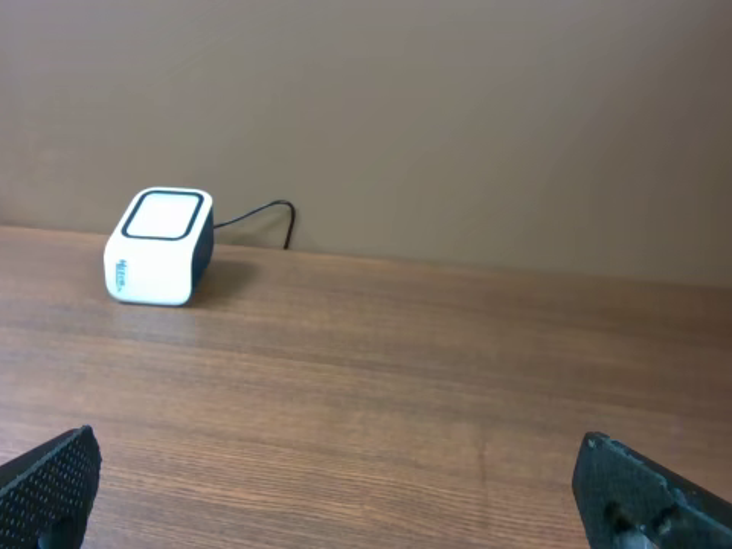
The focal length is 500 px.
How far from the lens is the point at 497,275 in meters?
0.605

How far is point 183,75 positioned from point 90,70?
0.377 feet

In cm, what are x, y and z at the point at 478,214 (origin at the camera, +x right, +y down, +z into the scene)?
(13.3, -7.2, 60.2)

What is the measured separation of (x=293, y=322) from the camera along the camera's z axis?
1.574 ft

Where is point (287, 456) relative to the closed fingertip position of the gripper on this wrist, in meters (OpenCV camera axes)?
(-0.047, 0.087, 0.233)

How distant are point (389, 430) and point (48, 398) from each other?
0.843ft

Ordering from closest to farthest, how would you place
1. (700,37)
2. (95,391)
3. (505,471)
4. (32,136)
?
1. (505,471)
2. (95,391)
3. (700,37)
4. (32,136)

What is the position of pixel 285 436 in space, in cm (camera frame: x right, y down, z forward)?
(-5.6, 11.4, 34.4)

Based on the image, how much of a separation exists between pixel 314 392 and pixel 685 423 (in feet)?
0.937

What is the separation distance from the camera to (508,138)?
0.560 metres

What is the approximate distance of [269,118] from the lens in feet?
1.869

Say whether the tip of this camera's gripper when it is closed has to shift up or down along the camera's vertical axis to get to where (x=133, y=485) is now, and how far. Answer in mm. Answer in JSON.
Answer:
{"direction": "down", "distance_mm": 96}

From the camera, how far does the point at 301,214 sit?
61.9 cm

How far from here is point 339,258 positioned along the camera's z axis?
2.035 feet

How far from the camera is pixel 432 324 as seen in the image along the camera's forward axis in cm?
49.6

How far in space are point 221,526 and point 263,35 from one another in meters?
0.478

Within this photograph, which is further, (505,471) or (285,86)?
(285,86)

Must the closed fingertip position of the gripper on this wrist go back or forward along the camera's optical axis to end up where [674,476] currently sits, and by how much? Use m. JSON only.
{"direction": "back", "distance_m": 0.019}

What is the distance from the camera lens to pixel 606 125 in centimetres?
54.8

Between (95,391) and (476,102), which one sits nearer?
(95,391)

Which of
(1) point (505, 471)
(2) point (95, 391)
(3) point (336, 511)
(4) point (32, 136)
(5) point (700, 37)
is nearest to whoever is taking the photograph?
(3) point (336, 511)

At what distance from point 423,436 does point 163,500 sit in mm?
176

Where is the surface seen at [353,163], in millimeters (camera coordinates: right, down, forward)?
(-16, -131, 586)

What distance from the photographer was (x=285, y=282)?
0.551 m

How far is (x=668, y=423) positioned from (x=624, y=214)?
28.0cm

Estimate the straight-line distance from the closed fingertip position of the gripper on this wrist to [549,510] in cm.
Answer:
26.7

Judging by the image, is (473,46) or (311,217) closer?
(473,46)
